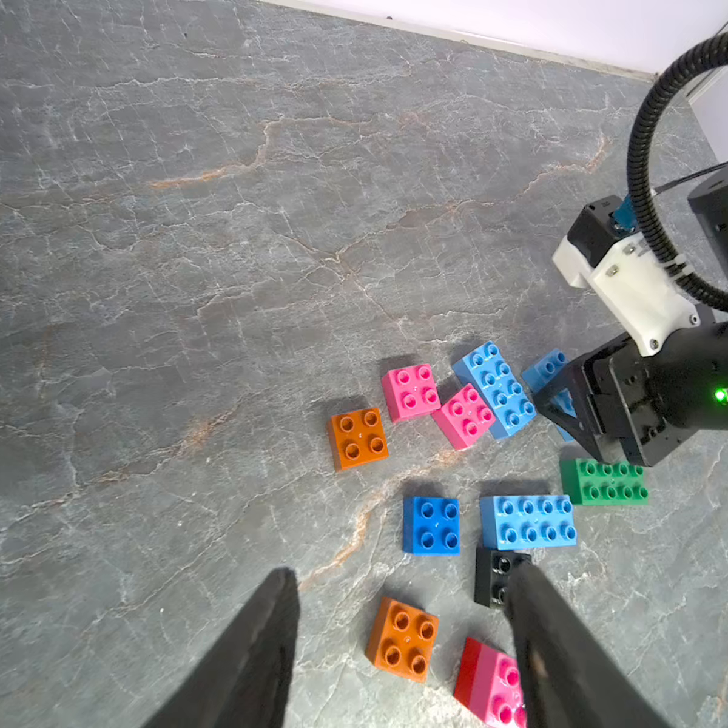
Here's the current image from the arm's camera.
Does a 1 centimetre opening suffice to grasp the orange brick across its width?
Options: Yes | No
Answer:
No
